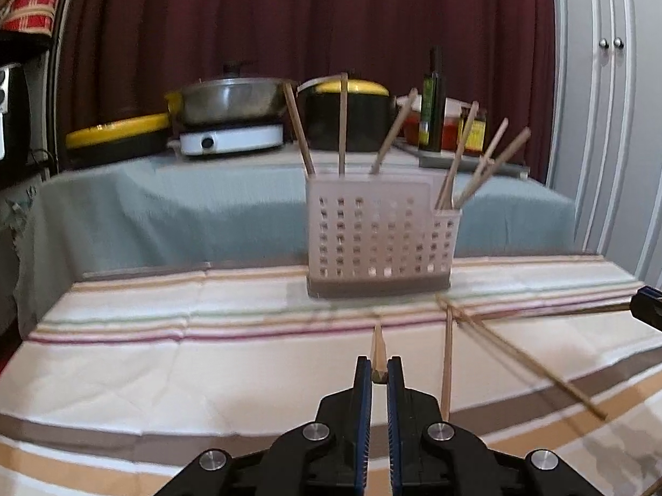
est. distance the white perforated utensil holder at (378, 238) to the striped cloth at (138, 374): 292 mm.
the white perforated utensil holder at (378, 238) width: 178 mm.
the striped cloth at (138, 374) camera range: 245 mm.
